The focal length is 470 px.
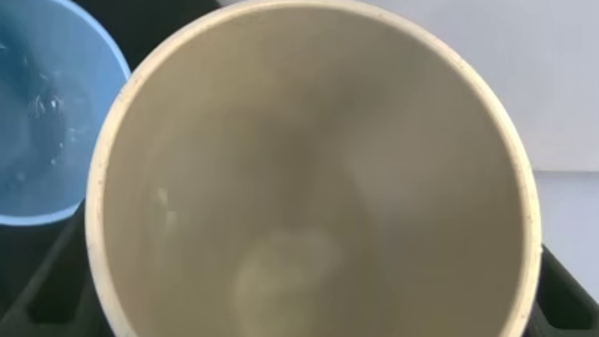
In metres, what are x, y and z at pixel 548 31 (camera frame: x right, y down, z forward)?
(0.157, -0.086, 0.320)

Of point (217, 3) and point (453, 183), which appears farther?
point (217, 3)

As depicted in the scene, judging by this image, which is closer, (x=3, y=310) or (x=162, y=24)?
(x=3, y=310)

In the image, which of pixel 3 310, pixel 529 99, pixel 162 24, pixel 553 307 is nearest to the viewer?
pixel 553 307

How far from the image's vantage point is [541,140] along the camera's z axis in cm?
38.6

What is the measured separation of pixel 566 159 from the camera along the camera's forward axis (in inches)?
15.62

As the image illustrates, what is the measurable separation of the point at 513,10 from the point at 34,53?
27.8 cm

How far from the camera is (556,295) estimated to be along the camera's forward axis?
0.09 meters

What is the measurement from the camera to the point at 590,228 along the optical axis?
40.6cm

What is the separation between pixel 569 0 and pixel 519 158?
0.898ft

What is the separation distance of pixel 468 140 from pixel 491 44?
268 millimetres

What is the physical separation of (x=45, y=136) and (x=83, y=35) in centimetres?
8.2

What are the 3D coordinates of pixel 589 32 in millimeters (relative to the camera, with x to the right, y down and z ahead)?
(181, -84, 318)

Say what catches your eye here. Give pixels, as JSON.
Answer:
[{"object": "cream cup", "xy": [314, 216]}]

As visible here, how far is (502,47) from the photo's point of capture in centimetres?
33.2

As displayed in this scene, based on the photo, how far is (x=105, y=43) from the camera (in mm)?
170

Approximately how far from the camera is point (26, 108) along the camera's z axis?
230mm

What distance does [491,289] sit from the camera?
83 mm
